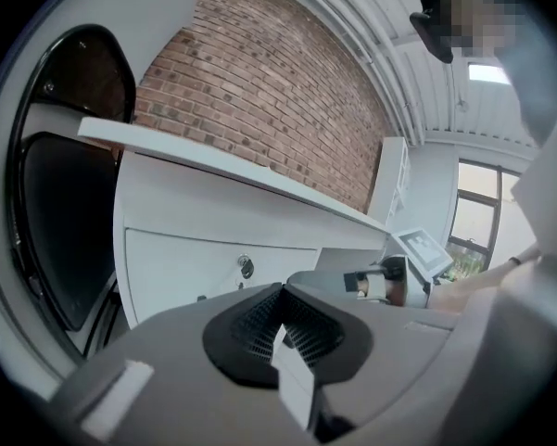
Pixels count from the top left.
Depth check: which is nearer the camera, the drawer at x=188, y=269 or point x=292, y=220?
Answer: The drawer at x=188, y=269
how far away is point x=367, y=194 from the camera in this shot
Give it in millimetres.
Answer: About 1533 millimetres
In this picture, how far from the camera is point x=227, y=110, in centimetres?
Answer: About 55.1 centimetres
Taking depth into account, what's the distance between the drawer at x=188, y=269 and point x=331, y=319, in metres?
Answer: About 0.173 metres
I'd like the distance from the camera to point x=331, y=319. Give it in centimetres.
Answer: About 6.2 centimetres
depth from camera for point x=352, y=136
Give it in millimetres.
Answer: About 1102 millimetres
